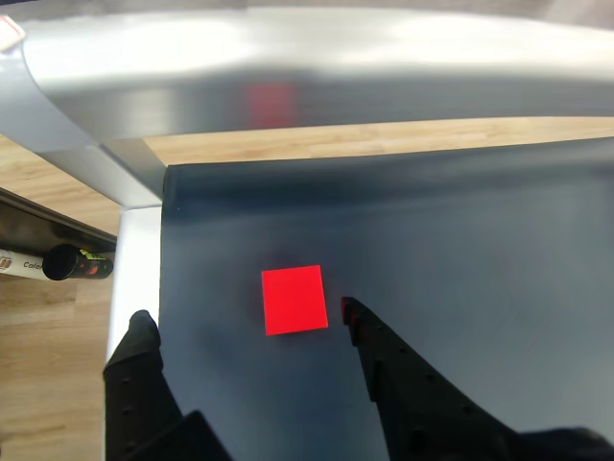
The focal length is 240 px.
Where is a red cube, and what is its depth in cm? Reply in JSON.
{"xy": [295, 301], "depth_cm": 11.5}
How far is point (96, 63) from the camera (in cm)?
7.3
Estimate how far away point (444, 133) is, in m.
1.093
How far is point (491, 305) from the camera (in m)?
0.152
